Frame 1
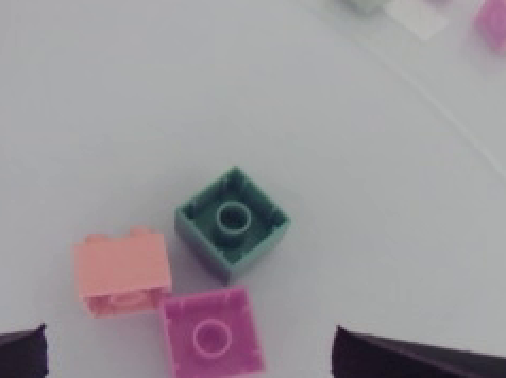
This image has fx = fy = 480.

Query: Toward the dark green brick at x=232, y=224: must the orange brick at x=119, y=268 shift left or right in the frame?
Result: right
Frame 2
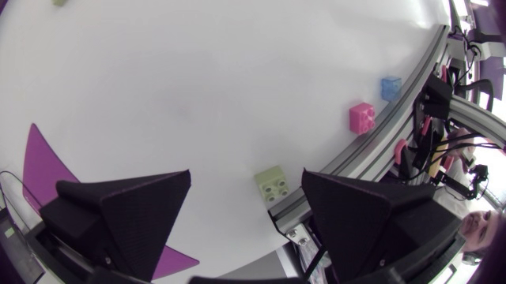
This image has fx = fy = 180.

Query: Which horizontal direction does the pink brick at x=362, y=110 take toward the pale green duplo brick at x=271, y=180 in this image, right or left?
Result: left
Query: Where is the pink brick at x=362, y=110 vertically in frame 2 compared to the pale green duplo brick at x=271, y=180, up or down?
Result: up
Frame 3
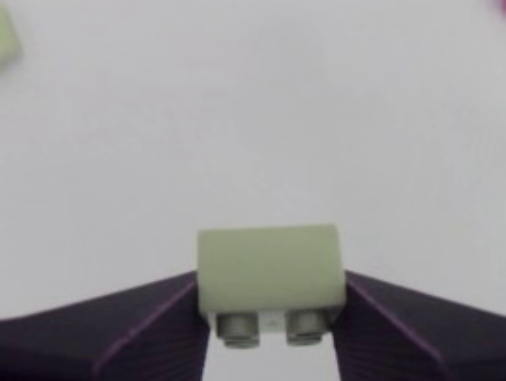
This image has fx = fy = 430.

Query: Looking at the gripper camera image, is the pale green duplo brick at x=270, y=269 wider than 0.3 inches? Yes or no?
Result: Yes.
